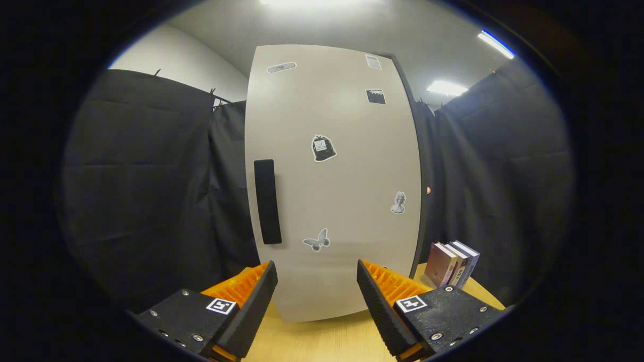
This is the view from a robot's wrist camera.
Range to the surface at (203, 127)? Answer in m. Tell me briefly. Roughly 0.982 m from the viewpoint.
Range to the surface at (446, 210)? Answer in m. Tell me briefly. Roughly 0.992 m from the viewpoint.
Range to the surface at (434, 264)? Answer in m. Tell me briefly. Roughly 0.491 m from the viewpoint.
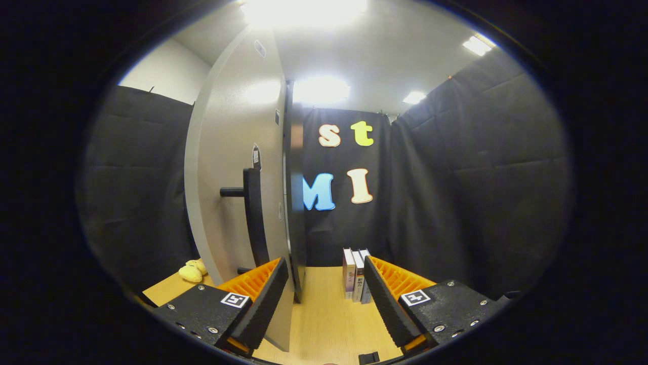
Range to the surface at (337, 281)? Answer in m. Tell me briefly. Roughly 0.687 m from the viewpoint.
Range to the surface at (444, 104)? Answer in m. Tell me briefly. Roughly 0.663 m from the viewpoint.
Range to the surface at (394, 214)? Answer in m. Tell me briefly. Roughly 1.138 m from the viewpoint.
